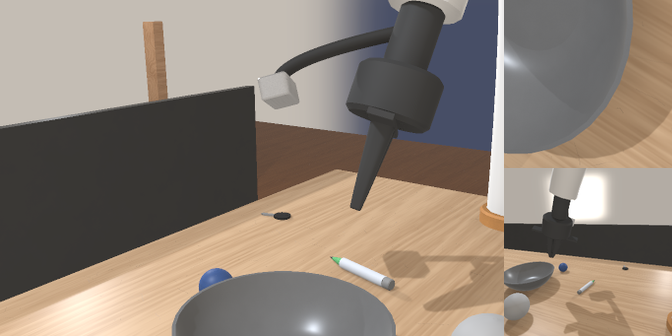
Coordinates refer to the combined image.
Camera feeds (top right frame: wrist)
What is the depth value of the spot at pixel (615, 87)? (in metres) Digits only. 0.182
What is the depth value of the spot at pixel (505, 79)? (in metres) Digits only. 0.266
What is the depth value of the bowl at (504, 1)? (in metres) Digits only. 0.258
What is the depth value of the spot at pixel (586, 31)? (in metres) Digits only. 0.235
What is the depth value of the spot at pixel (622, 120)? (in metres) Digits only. 0.254
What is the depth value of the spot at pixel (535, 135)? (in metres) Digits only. 0.230
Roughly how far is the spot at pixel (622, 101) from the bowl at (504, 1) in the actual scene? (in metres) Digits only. 0.114
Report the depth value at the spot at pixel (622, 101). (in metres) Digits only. 0.248
